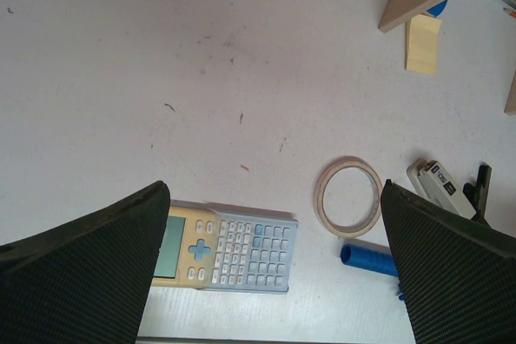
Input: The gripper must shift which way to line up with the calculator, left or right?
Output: Left.
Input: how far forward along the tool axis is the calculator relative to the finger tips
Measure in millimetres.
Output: 62 mm.
